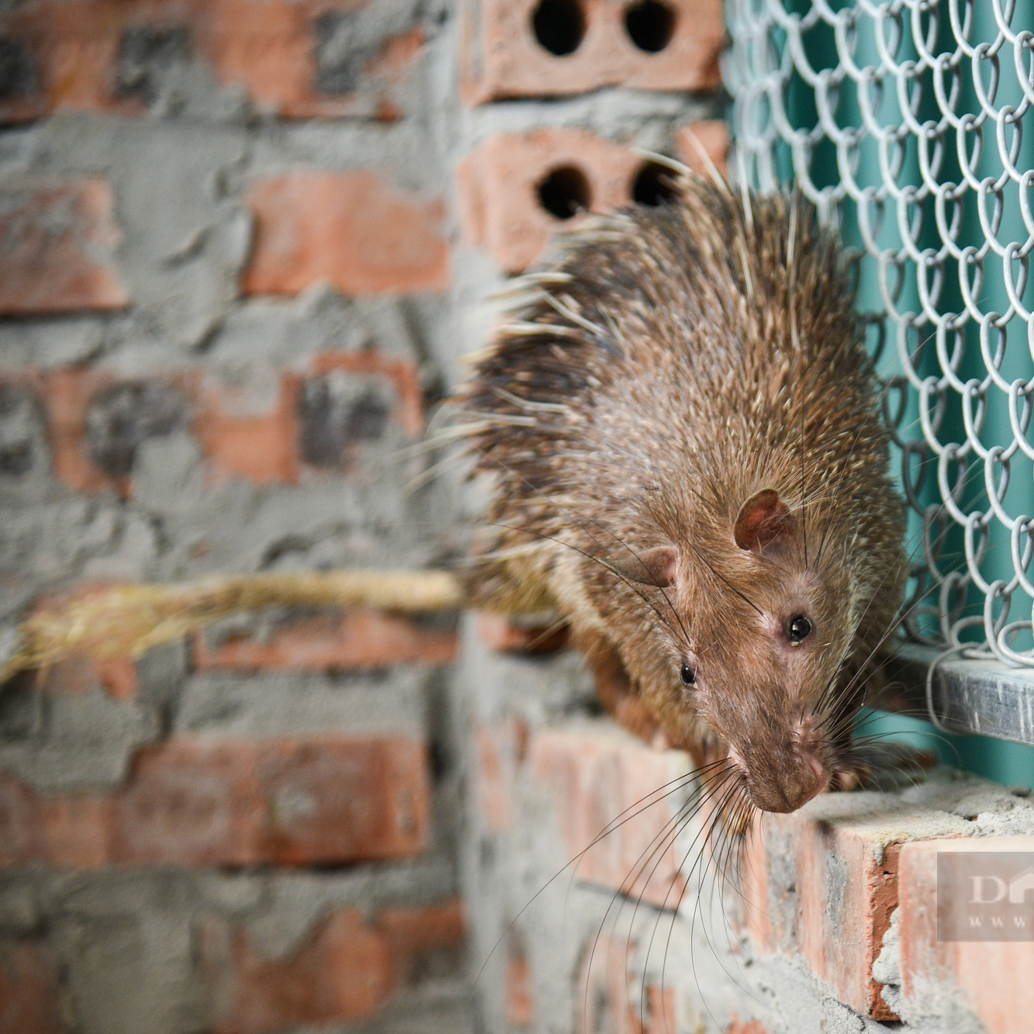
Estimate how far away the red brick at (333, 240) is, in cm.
196.9
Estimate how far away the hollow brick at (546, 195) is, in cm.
191.8
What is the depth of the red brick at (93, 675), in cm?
195.6
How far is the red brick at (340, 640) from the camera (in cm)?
197.2
